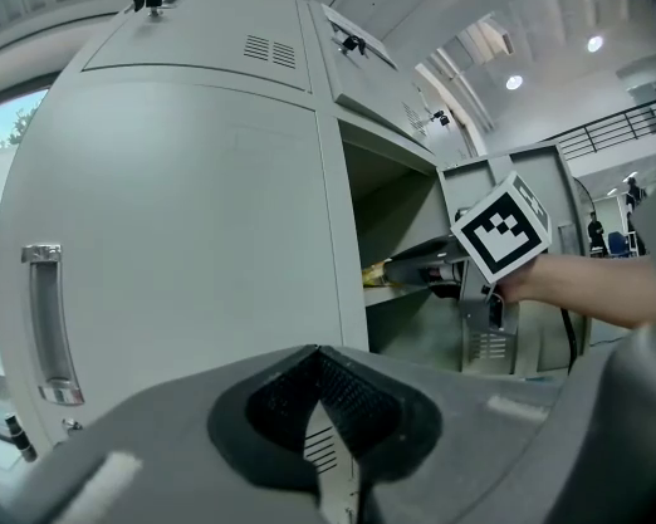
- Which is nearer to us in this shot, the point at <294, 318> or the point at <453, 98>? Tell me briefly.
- The point at <294, 318> is nearer.
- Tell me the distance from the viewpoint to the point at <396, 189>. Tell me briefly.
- 42.3 cm or so.
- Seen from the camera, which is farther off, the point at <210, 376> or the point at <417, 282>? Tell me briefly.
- the point at <417, 282>
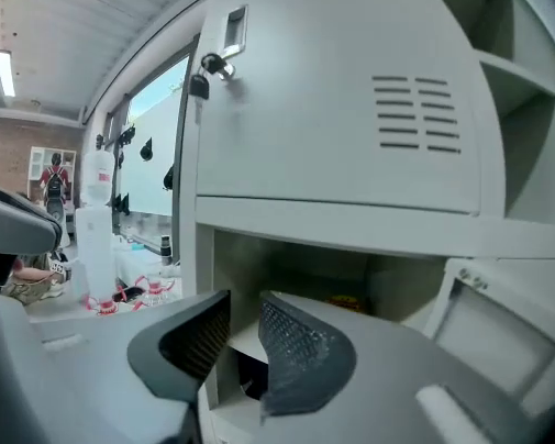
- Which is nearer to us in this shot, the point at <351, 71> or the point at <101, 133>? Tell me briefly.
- The point at <351, 71> is nearer.
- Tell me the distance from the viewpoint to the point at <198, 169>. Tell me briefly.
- 16.3 cm or so.
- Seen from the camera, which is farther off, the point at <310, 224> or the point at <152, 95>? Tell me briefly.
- the point at <152, 95>
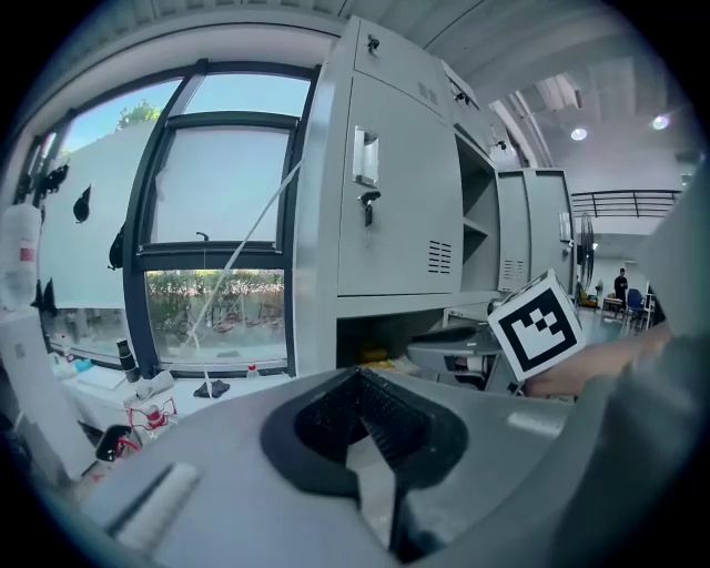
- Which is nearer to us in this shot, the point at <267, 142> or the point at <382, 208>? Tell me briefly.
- The point at <382, 208> is nearer.
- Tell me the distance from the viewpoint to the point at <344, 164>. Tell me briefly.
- 20.8 cm or so.
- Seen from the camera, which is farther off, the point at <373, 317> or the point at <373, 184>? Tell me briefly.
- the point at <373, 317>
